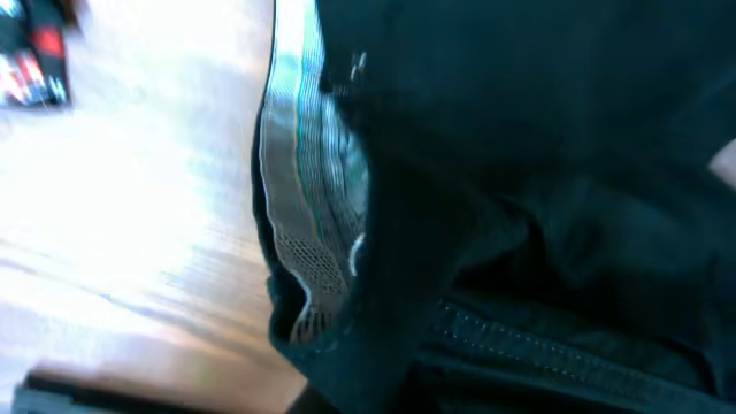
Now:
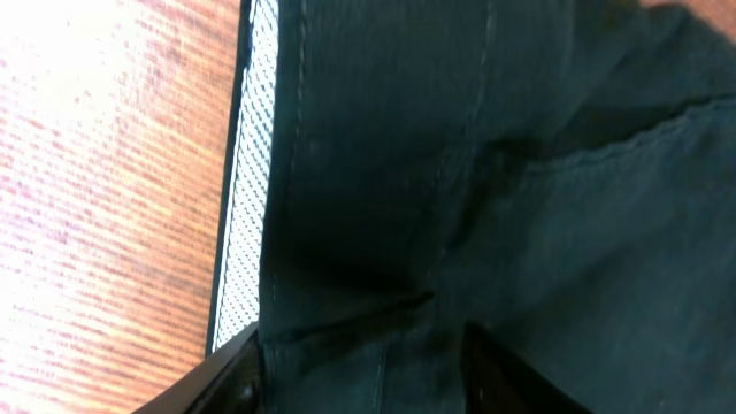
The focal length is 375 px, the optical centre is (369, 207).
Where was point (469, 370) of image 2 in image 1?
on the gripper
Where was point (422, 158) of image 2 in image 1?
out of view
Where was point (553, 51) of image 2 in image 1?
out of view
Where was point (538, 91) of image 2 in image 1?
out of view
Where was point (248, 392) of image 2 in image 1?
on the gripper
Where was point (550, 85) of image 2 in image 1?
out of view
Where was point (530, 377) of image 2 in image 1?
on the gripper
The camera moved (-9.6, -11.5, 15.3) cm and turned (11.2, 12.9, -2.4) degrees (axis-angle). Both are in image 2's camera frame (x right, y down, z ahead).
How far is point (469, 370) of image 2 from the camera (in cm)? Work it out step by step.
In image 1: it moves with the camera, so can't triangulate
Depth: about 9.0 cm
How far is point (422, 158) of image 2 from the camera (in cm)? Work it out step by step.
In image 1: out of view, so can't triangulate
Depth: about 10.5 cm
